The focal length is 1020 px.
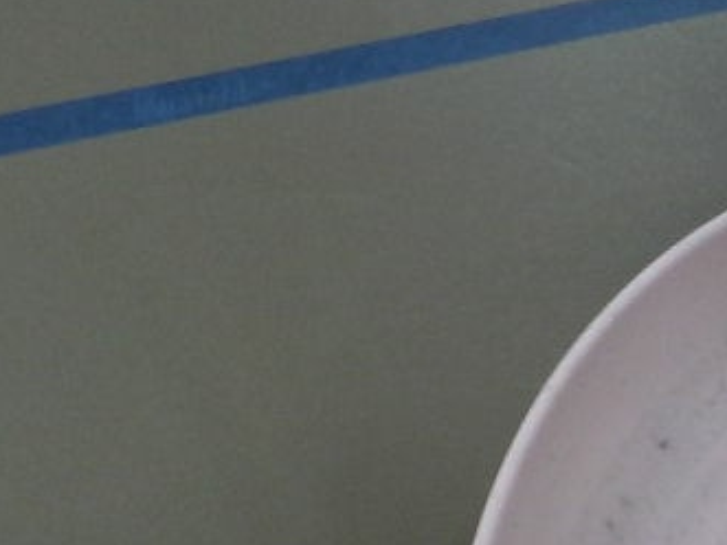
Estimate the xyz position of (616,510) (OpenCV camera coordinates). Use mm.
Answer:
(44, 41, 174)

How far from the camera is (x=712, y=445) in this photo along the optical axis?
18.1 centimetres

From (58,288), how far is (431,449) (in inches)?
3.11

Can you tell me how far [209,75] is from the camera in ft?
0.734

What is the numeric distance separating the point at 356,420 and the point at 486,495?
0.092 ft

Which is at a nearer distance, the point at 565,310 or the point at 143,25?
the point at 565,310

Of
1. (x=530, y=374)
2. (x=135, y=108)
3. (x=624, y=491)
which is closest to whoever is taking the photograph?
(x=624, y=491)

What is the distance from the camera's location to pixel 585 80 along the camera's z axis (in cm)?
22.6

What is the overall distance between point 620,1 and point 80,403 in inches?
5.82

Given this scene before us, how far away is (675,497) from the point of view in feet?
0.582

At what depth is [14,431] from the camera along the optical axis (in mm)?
190

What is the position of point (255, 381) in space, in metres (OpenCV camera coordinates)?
(-0.020, 0.021, 0.195)

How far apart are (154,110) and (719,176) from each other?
0.121 meters

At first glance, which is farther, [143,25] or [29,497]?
[143,25]

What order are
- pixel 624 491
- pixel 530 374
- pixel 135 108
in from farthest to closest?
pixel 135 108
pixel 530 374
pixel 624 491

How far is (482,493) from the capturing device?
0.613 feet

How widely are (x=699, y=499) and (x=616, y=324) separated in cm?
3.7

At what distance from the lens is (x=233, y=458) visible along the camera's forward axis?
0.189 m

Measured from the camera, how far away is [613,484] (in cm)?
17.4

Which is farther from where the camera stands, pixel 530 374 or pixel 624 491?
pixel 530 374

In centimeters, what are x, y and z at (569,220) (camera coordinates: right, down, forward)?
(4.3, -1.1, 21.1)

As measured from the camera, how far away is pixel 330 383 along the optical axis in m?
0.195

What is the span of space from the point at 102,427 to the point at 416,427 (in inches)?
2.30
